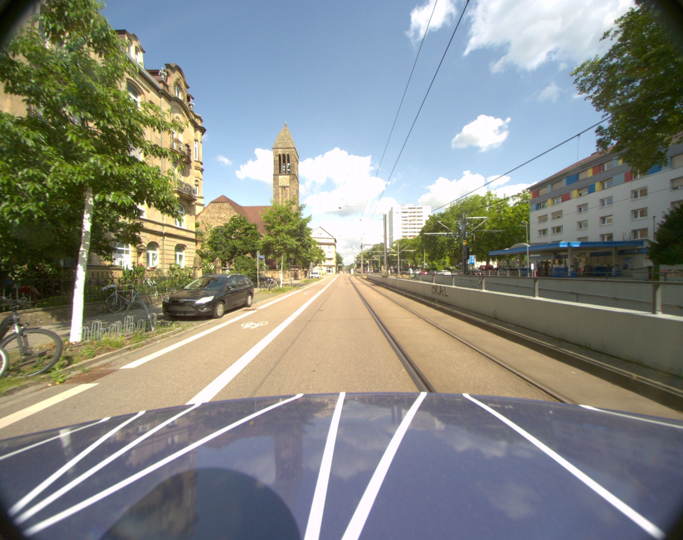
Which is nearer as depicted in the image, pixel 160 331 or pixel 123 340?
pixel 123 340

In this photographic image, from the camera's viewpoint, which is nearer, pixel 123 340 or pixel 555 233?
pixel 123 340

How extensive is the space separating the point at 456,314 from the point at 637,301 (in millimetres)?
8463

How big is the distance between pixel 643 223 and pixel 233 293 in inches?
2024

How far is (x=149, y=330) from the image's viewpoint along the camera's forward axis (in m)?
6.29

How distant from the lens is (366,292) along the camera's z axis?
18412mm

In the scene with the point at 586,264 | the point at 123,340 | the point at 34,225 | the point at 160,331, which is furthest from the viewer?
the point at 586,264

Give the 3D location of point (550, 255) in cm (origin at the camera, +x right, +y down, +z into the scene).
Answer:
(3410, -281, 3934)

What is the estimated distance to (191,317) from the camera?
25.5 feet

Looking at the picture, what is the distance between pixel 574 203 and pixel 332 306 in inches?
2103

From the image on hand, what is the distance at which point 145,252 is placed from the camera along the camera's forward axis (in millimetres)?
17666

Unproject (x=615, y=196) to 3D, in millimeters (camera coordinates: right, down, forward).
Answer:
(40911, -11478, 36013)

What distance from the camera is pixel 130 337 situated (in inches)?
248

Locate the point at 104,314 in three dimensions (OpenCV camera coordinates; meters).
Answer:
(-8.71, 1.51, 8.75)

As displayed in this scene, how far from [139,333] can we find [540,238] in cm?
6420

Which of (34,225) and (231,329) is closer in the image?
(34,225)

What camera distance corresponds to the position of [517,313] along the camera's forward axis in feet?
18.3

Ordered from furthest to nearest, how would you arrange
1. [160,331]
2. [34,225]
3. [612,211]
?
[612,211] → [160,331] → [34,225]

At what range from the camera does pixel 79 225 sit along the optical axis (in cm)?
491

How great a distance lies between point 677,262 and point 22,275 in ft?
131

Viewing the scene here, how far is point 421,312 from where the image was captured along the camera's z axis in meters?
9.44

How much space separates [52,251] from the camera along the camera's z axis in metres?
7.17

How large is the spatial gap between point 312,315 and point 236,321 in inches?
108
